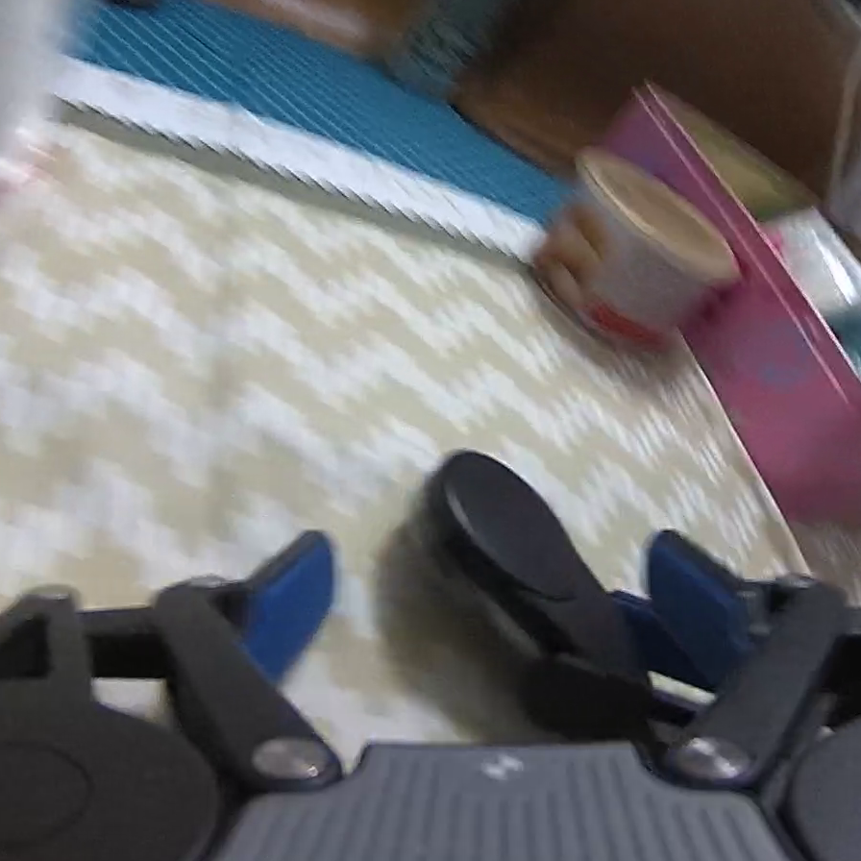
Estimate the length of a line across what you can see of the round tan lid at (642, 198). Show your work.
True size ≈ 8.9 cm
Endpoints: (583, 151), (736, 274)
Size in pixels = √((736 - 583)² + (274 - 151)²) = 196 px
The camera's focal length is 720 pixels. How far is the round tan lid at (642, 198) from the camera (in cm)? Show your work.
Depth = focal length · true size / size in pixels = 720 · 8.9 / 196 = 32.7 cm
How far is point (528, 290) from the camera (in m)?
0.30
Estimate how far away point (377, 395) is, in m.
0.20
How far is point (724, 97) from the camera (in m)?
0.56
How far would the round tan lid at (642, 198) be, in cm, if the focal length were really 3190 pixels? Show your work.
Depth = focal length · true size / size in pixels = 3190 · 8.9 / 196 = 144.9 cm
